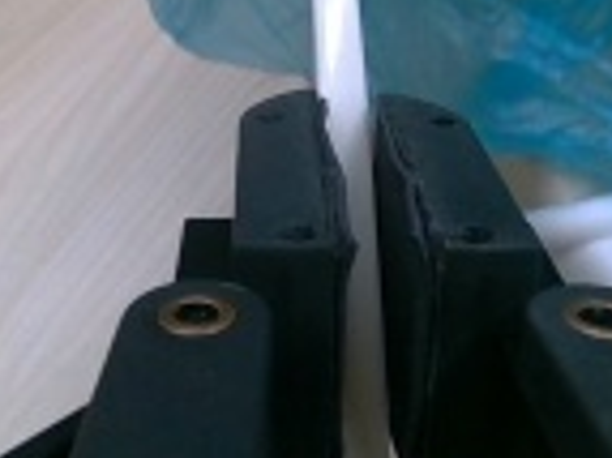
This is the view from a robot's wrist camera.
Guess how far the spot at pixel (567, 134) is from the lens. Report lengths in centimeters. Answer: around 18.1 cm
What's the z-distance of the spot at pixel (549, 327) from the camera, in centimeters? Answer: around 7.3 cm
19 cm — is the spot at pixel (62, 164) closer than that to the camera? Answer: no
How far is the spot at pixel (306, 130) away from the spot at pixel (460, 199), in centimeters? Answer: around 2.2 cm
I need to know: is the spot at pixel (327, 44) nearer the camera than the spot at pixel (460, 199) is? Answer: no
